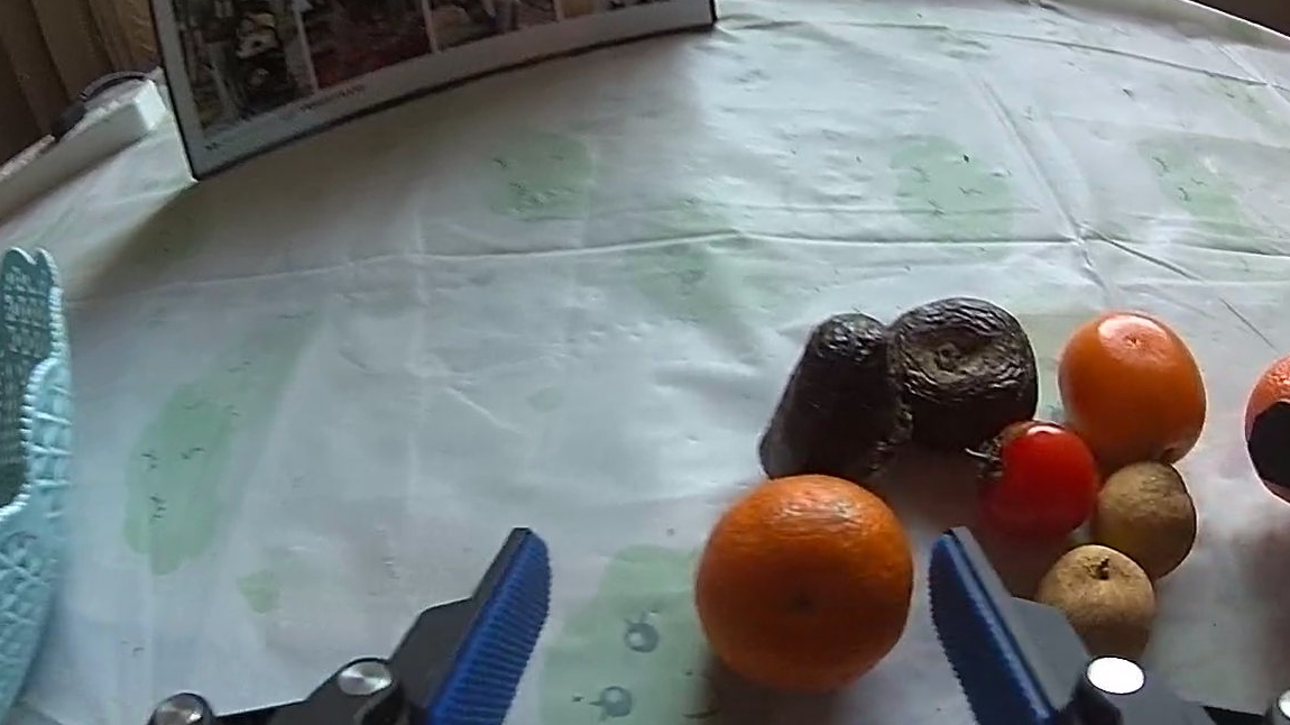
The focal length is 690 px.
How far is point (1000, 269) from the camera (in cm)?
20.6
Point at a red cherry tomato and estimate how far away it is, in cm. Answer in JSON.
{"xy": [1043, 473], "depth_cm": 13.2}
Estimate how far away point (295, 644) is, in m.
0.125
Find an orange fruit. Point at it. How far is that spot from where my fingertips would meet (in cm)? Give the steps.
Where the fingertips would meet: at (734, 545), depth ≈ 13.1 cm
Orange fruit: at (807, 574), depth ≈ 10.7 cm
Ahead = object depth - fingertip depth = 10.7 - 13.1 = -2.4 cm
Right of the fingertips ≈ 1.2 cm
Down from the fingertips ≈ -0.1 cm
Distance = √(ahead² + right² + down²) = √((-2.4)² + 1.2² + (-0.1)²) = 2.7 cm
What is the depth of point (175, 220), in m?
0.244
